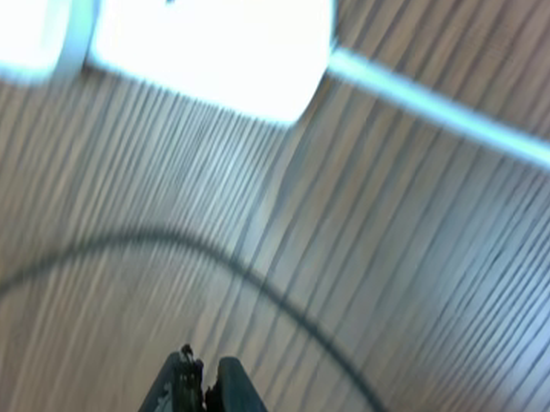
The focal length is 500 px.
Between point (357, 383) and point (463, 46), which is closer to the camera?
point (463, 46)

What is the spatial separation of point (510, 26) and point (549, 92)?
0.034 meters

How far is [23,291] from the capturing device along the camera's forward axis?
267mm

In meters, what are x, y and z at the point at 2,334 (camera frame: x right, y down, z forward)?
(-0.159, 0.075, 0.273)

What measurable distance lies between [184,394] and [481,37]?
216 mm

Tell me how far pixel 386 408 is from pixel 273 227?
112 millimetres

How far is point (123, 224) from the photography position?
25.7 cm

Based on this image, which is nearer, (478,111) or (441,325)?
(478,111)

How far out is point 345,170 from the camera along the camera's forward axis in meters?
0.246

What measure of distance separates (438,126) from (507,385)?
13.3 centimetres

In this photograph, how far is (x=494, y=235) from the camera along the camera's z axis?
9.77 inches

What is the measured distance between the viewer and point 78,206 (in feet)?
0.842

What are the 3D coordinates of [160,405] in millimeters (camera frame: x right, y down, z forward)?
(-17, 29, 71)

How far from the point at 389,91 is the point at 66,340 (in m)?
0.218

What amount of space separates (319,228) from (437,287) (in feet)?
0.209

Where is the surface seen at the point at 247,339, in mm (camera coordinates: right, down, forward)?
(-15, 71, 265)

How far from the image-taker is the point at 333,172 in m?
0.246

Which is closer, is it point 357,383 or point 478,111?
point 478,111

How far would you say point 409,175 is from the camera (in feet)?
0.804

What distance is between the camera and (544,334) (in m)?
0.256

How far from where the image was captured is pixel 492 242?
0.249 m
